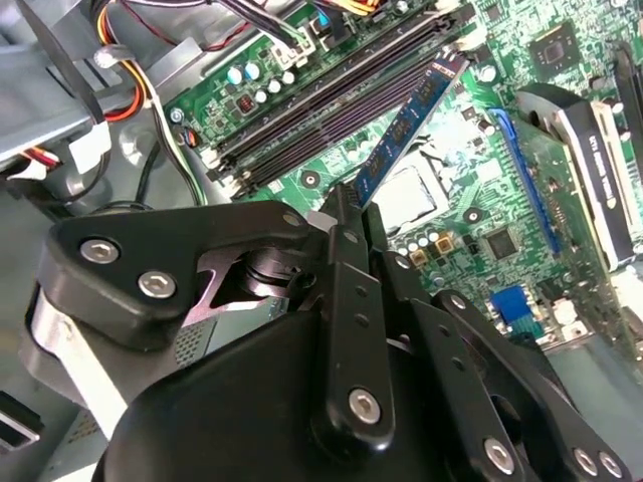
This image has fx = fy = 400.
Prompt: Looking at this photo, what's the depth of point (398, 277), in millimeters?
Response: 120

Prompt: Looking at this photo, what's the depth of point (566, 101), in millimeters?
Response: 158

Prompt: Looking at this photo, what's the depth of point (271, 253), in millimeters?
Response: 112

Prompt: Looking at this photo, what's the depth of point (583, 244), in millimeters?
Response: 198

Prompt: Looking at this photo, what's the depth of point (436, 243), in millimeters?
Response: 258

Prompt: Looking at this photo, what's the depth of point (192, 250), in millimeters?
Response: 86

